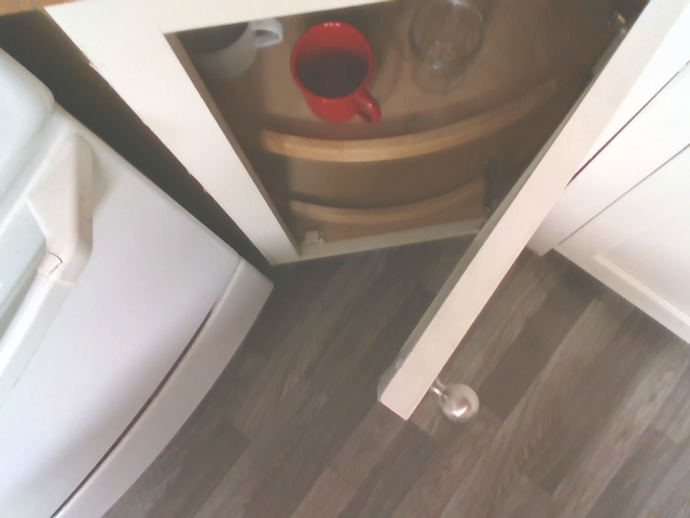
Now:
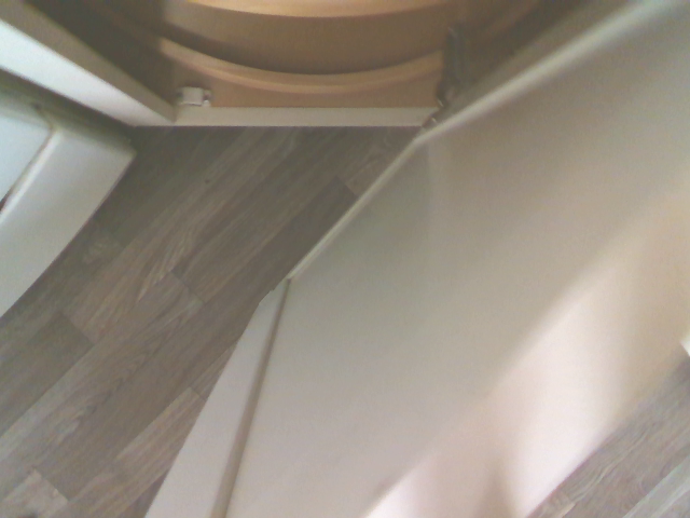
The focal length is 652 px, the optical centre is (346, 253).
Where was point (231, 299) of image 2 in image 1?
[352, 389]
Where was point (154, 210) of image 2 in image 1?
[287, 328]
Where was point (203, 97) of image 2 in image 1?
[318, 236]
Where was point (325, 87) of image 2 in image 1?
[404, 214]
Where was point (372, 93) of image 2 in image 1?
[437, 214]
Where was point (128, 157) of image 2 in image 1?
[271, 286]
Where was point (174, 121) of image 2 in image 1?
[300, 256]
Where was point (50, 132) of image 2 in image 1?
[239, 260]
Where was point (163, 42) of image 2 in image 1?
[292, 202]
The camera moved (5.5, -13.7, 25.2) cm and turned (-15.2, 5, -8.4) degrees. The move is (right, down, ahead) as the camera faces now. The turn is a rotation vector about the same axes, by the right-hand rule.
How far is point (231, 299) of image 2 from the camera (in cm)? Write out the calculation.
Same point in image 1: (352, 389)
Lens distortion: small
Corrected for the turn = (352, 389) rotated by (15.2, -5, 8.4) degrees = (288, 210)
Parallax in y = 210 - 299 = -89 px
Pixels from centre = 210 - 253 = -43 px
Depth = (focal length × move down - pixels from centre × move ahead) / parallax = (652 × (-13.7) - (-43) × 25.2) / (-89) = (-8932.4 - (-1083.6)) / (-89) = -7848.8 / (-89) = 88.2 cm
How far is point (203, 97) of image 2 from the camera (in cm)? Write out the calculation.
Same point in image 1: (318, 236)
Lens distortion: small
Corrected for the turn = (318, 236) rotated by (15.2, -5, 8.4) degrees = (274, 49)
Parallax in x = 274 - 203 = 71 px
Pixels from centre = 274 - 346 = -72 px
Depth = (focal length × move right - pixels from centre × move ahead) / parallax = (652 × 5.5 - (-72) × 25.2) / 71 = (3586 - (-1814.4)) / 71 = 5400.4 / 71 = 76.1 cm
